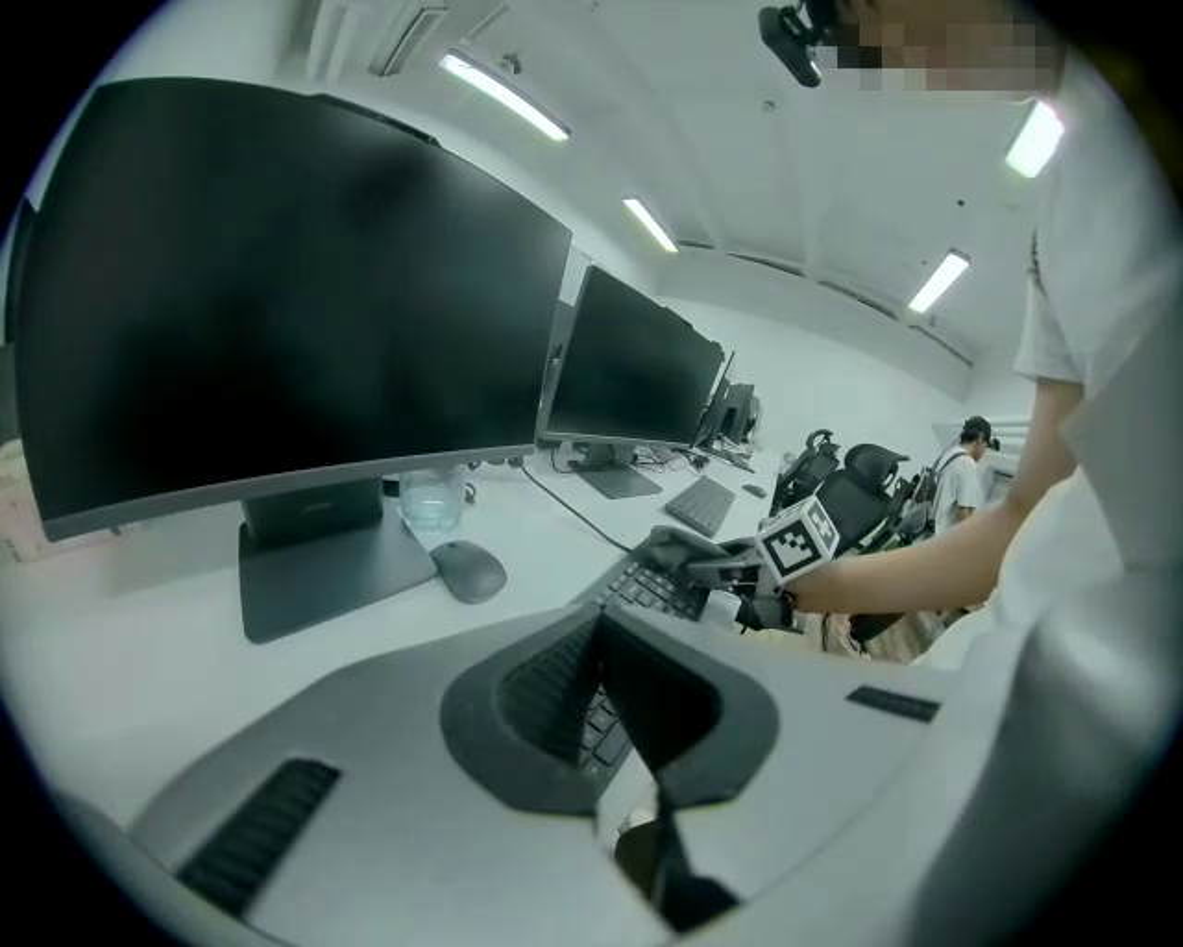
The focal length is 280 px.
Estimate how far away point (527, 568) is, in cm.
35.7
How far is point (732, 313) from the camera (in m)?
3.60
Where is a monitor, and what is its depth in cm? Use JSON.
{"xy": [638, 372], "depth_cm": 59.2}
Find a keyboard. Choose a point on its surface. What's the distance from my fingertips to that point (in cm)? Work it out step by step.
Where the fingertips would meet: at (614, 599), depth ≈ 11.0 cm
Keyboard: at (705, 504), depth ≈ 73.3 cm
Ahead = object depth - fingertip depth = 73.3 - 11.0 = 62.3 cm
Right of the fingertips ≈ 29.3 cm
Down from the fingertips ≈ 3.6 cm
Total distance = √(ahead² + right² + down²) = √(62.3² + 29.3² + 3.6²) = 68.9 cm
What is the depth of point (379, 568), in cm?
25.9
